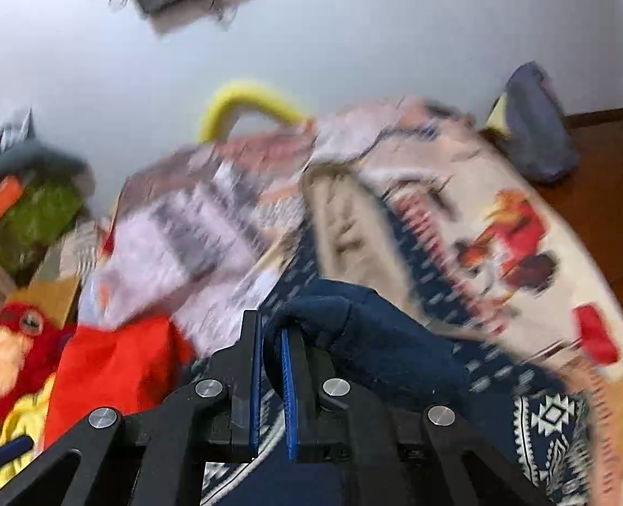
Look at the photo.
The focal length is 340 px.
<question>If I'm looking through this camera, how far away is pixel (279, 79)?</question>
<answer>1179 mm</answer>
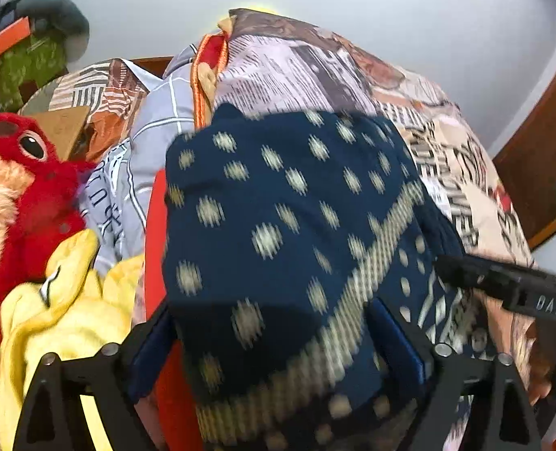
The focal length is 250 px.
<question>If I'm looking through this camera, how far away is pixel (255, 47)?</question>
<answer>262 mm</answer>
